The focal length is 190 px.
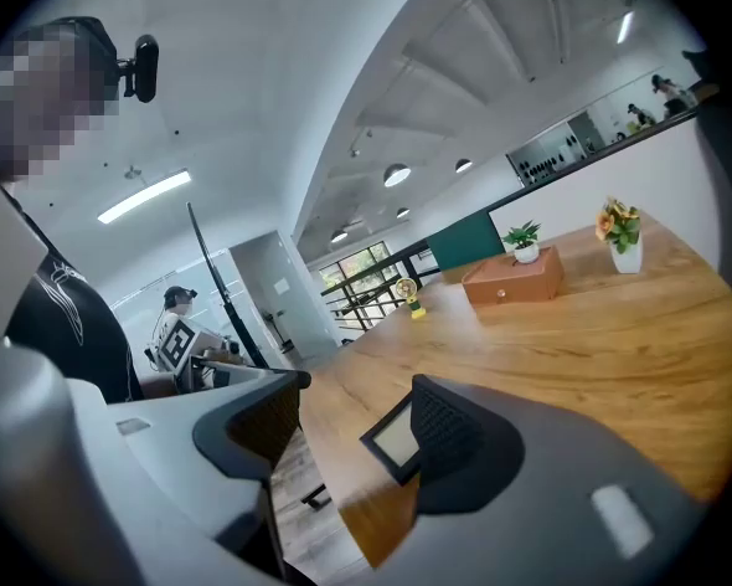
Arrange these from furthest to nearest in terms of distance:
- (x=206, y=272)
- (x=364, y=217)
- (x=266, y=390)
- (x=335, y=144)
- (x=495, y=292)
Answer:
(x=364, y=217) → (x=206, y=272) → (x=335, y=144) → (x=495, y=292) → (x=266, y=390)

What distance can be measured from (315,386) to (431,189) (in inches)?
265.51

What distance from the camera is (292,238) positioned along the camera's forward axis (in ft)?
10.596

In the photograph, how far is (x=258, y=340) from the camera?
8.807ft

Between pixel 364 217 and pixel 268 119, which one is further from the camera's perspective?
pixel 364 217

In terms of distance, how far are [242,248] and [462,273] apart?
11.378 feet

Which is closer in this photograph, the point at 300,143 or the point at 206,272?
the point at 300,143

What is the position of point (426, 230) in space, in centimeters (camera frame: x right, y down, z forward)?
(213.4, -219.3, 627.9)

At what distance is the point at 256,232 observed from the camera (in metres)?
2.820

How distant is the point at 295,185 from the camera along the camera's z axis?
7.206 feet

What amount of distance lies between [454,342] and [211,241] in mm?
3569

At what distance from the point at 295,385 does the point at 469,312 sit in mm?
523

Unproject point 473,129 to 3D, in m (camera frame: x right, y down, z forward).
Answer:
(2.873, -4.212, 3.583)

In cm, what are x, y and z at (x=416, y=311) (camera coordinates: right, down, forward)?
(18.4, 6.6, 67.8)

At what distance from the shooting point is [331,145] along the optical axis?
142.2 cm

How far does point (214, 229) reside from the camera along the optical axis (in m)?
2.511

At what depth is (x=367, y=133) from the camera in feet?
9.459

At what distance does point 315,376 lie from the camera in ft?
2.023

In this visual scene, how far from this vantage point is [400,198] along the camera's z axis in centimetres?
586.5

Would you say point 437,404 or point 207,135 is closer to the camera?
point 437,404

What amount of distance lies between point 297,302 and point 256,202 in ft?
6.508

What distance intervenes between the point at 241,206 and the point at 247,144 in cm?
112.1

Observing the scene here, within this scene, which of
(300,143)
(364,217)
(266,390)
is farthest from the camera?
(364,217)
